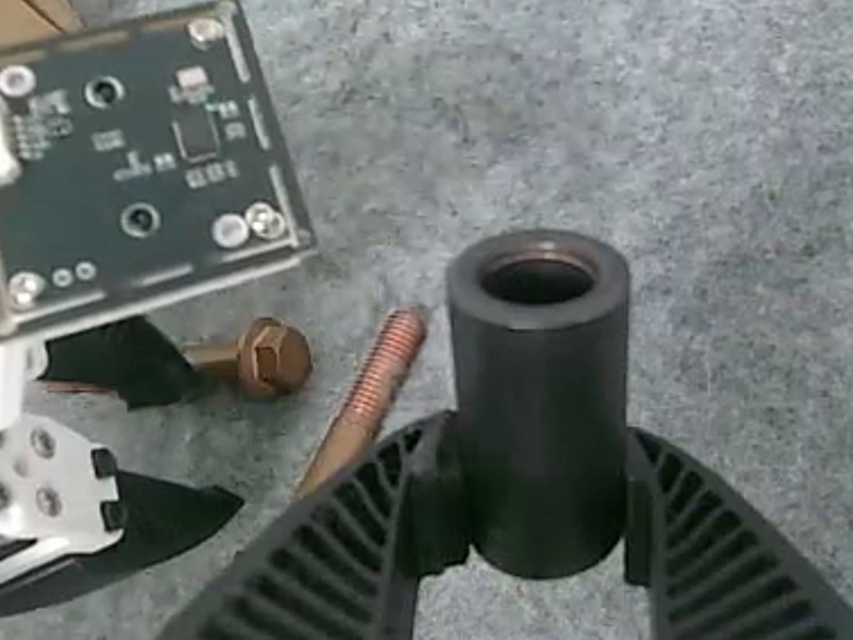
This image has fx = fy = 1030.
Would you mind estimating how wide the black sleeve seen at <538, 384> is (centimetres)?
2.0cm

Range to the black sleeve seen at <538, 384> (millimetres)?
110mm

